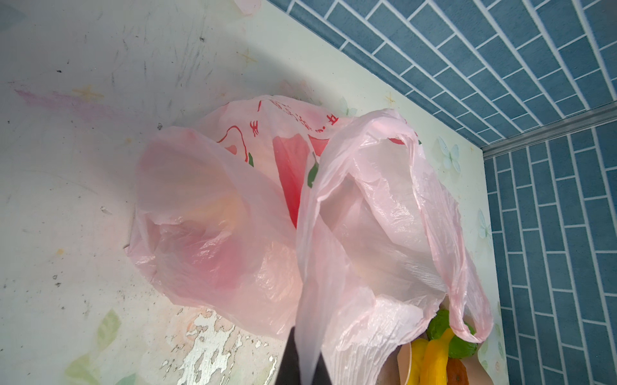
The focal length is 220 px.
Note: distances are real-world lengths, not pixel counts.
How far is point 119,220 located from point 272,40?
32.8 cm

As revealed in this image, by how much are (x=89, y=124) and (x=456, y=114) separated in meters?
0.786

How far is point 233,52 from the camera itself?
0.313 m

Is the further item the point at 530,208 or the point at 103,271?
the point at 530,208

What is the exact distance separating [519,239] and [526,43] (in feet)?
1.659

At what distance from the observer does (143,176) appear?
0.737 feet

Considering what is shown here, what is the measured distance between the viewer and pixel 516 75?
482 mm

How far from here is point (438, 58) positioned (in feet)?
1.504

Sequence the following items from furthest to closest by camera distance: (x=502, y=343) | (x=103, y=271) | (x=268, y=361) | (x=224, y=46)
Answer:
1. (x=502, y=343)
2. (x=224, y=46)
3. (x=268, y=361)
4. (x=103, y=271)

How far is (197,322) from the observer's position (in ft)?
0.799

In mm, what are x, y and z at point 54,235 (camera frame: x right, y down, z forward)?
(-224, 21, 197)

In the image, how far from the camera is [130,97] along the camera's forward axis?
0.242 m

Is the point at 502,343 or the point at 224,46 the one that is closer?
the point at 224,46

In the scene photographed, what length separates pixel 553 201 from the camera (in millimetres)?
606

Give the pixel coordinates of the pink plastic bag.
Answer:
(206, 217)

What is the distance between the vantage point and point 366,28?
0.413 m

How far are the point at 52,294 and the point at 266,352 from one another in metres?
0.220

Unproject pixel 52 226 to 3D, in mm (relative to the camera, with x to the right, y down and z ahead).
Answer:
(-226, 13, 197)
